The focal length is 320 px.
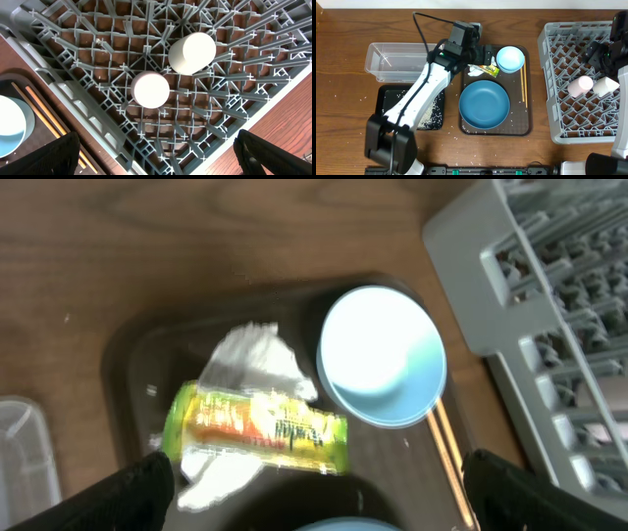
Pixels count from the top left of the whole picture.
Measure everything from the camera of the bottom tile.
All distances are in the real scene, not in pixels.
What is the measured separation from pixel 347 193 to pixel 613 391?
0.365 meters

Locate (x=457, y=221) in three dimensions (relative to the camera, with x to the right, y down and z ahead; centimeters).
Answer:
(15.0, -14.4, 33.7)

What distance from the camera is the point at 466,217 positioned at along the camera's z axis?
1.073ft

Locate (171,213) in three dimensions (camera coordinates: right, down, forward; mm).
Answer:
(-133, -130, 289)

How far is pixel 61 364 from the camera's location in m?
0.233

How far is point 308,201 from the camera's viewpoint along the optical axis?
0.343m

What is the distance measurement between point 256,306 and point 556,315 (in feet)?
0.871

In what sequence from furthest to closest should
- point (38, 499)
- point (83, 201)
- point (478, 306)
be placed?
point (478, 306) → point (83, 201) → point (38, 499)

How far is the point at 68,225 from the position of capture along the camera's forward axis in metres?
0.258

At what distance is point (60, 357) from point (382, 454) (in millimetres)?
275

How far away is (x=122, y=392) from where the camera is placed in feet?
0.786

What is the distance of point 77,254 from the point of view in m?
0.255

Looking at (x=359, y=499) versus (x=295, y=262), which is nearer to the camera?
(x=359, y=499)

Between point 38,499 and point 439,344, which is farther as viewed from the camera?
point 439,344

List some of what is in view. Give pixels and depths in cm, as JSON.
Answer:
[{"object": "crumpled white tissue", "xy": [249, 360], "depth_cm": 27.1}, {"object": "green-and-yellow wrapper", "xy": [257, 428], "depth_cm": 23.6}, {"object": "small light-blue bowl", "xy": [381, 355], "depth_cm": 31.8}, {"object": "chopsticks", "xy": [447, 453], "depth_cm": 31.7}]

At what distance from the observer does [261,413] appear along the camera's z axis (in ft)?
0.779

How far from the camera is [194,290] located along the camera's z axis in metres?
0.278
